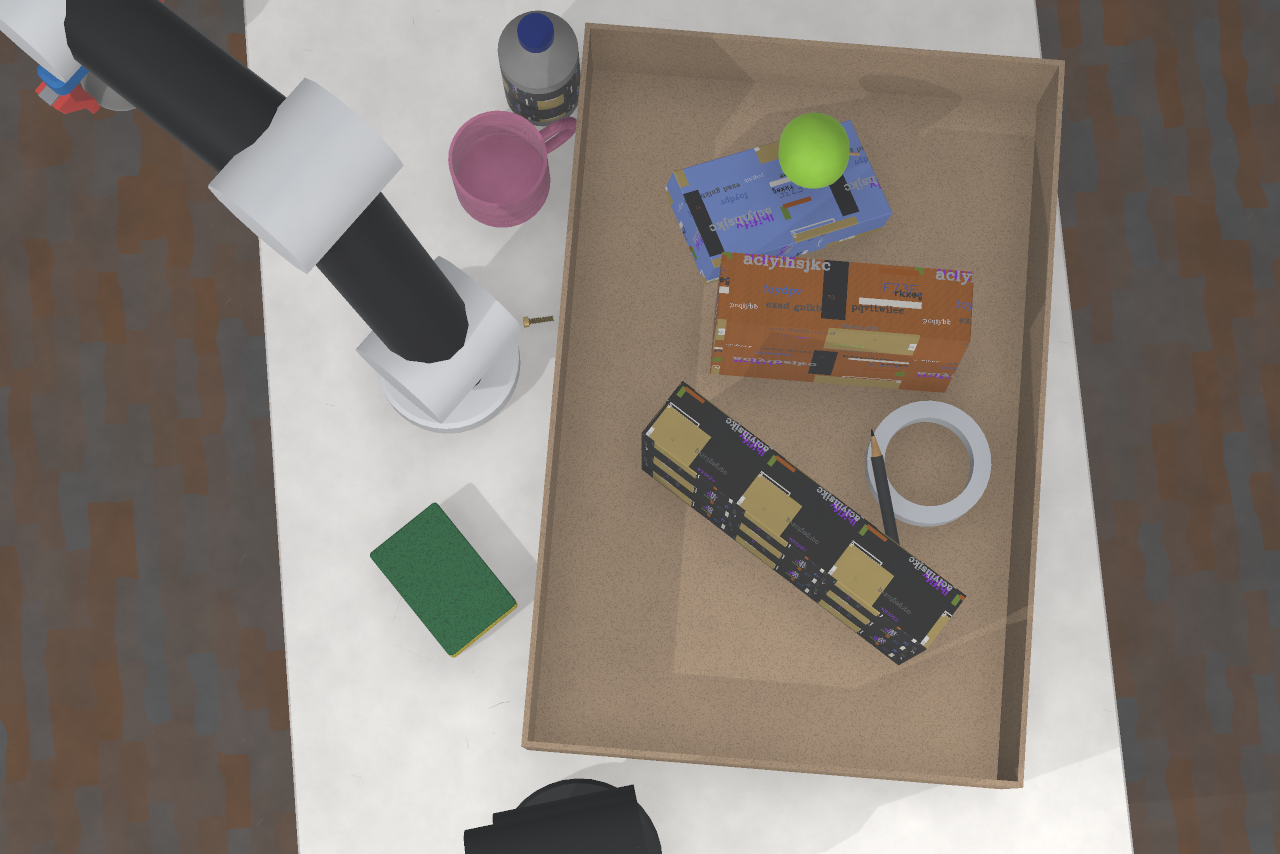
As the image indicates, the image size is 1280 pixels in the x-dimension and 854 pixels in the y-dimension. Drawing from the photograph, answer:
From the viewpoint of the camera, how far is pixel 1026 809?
2082 mm

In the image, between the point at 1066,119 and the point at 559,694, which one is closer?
the point at 559,694

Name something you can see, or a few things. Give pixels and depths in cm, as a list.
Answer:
- bottle (540,67): 204.2 cm

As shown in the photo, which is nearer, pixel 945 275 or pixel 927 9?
pixel 945 275

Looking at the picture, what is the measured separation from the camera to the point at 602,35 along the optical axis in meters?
2.079

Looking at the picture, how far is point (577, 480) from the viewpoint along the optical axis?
2.122 meters

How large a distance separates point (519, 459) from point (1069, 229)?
95.6 centimetres

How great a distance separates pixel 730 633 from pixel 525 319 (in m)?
0.322

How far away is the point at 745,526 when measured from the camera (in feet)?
6.513

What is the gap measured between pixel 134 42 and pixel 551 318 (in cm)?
51.0

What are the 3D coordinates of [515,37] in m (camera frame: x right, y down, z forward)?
(-0.102, -0.321, 2.039)

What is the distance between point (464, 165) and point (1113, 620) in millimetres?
1011

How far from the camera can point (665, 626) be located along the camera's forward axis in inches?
82.78

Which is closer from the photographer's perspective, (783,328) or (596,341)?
(783,328)

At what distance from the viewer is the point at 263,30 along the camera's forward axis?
2.186 metres

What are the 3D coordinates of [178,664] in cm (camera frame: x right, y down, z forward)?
(-51.3, 26.4, 275.6)

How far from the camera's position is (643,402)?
6.995 feet

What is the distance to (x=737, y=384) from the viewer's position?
213.5cm
